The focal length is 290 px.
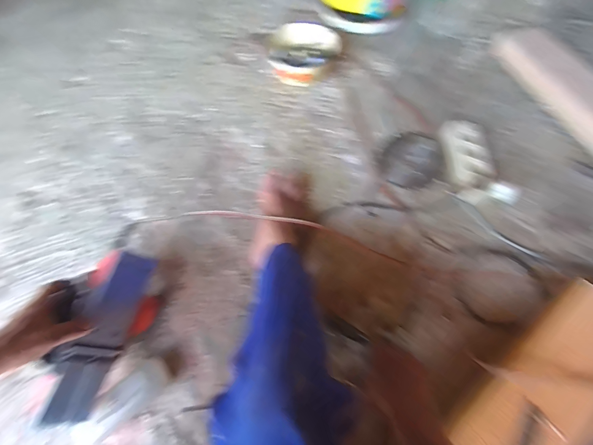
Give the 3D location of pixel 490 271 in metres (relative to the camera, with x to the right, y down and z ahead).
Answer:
(0.398, 0.100, 0.602)

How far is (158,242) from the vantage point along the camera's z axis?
2.260ft

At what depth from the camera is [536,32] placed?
2.782 feet

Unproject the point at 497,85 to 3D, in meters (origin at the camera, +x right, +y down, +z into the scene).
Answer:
(0.557, -0.380, 0.814)

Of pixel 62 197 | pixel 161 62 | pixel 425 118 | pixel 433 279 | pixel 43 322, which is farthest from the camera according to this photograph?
pixel 161 62

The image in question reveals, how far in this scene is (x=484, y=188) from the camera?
0.64m

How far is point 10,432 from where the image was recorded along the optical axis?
522 mm

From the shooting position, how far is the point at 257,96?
85.5 centimetres

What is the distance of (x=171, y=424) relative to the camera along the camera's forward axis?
1.718ft

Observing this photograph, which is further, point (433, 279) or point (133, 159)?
point (133, 159)

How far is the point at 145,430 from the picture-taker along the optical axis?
51.7 cm

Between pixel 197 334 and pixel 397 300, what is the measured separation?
1.331 feet

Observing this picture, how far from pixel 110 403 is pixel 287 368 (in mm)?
426

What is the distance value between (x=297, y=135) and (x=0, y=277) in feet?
2.51

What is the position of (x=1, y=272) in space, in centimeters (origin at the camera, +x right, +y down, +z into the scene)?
(-65.0, 11.1, 64.6)

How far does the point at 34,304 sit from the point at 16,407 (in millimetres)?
263

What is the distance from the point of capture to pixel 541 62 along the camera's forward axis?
82.4cm

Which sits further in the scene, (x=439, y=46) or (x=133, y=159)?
(x=439, y=46)

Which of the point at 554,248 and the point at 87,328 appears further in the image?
the point at 554,248

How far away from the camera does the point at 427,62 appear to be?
0.88 m

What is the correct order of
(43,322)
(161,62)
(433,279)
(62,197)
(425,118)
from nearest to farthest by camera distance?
1. (43,322)
2. (433,279)
3. (62,197)
4. (425,118)
5. (161,62)

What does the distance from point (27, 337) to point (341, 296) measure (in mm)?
508

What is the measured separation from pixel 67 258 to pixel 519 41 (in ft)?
4.34
